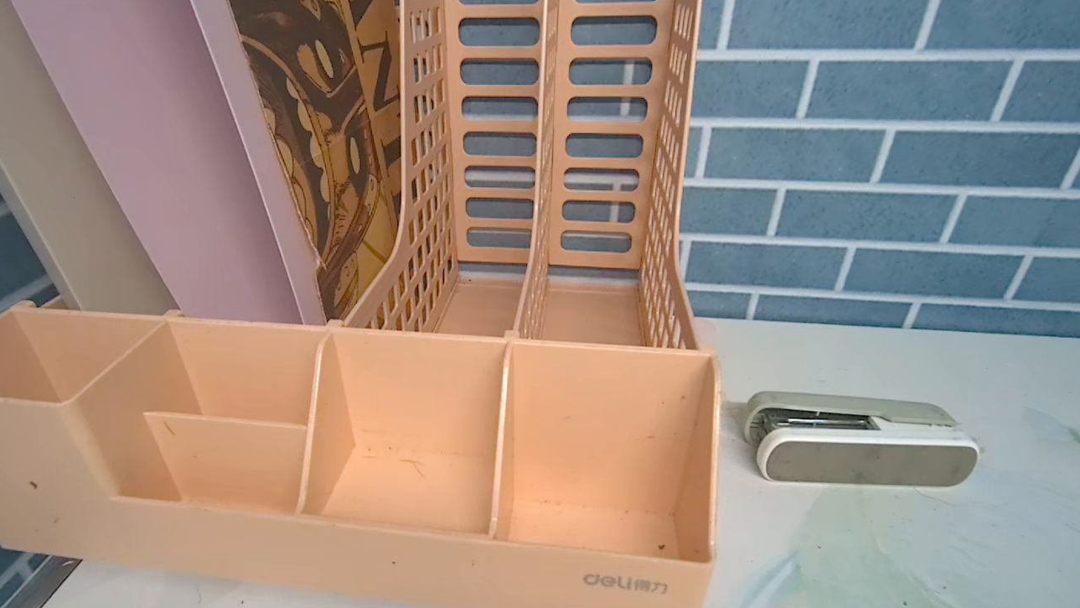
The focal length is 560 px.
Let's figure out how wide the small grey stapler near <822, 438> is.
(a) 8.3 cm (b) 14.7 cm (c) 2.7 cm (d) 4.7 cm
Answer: (d)
